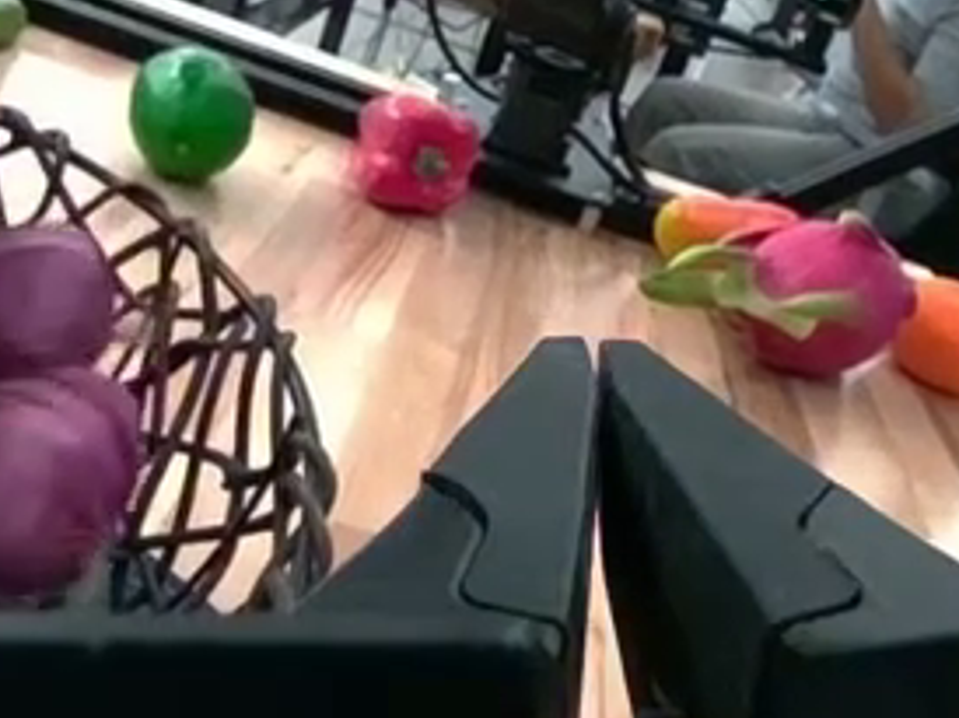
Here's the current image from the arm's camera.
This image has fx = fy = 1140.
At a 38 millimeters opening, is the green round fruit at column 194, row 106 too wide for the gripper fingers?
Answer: Yes
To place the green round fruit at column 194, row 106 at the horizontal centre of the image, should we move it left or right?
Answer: Right
